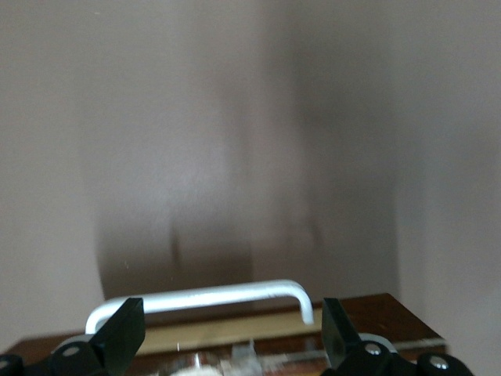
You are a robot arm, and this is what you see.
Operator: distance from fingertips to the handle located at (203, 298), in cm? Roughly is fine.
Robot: approx 8 centimetres
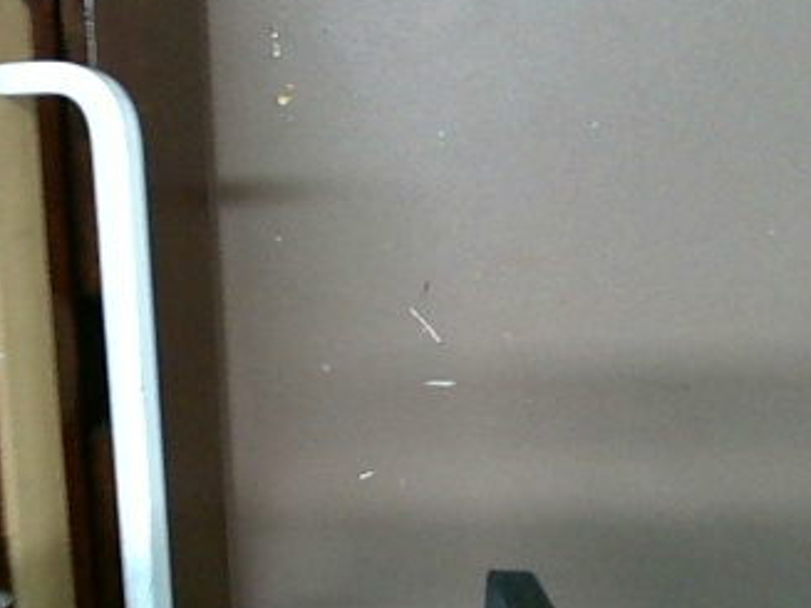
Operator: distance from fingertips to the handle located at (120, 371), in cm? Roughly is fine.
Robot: approx 7 centimetres
